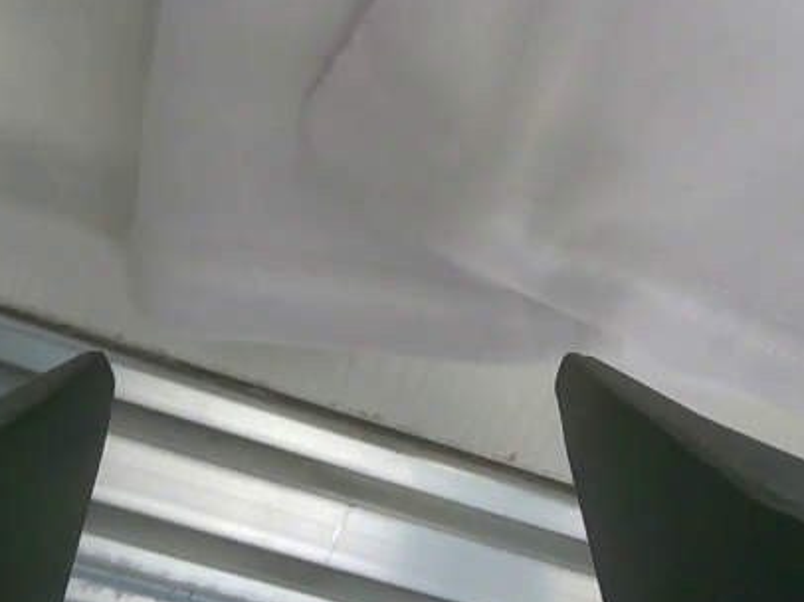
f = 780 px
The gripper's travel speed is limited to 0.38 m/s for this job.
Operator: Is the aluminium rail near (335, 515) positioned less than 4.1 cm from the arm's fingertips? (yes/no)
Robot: no
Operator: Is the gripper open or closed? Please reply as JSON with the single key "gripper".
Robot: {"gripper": "open"}
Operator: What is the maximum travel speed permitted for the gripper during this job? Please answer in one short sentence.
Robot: The maximum permitted travel speed is 0.38 m/s.
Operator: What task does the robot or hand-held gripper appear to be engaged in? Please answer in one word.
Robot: Folding
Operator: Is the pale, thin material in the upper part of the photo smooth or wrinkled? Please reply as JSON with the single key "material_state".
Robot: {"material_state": "wrinkled"}
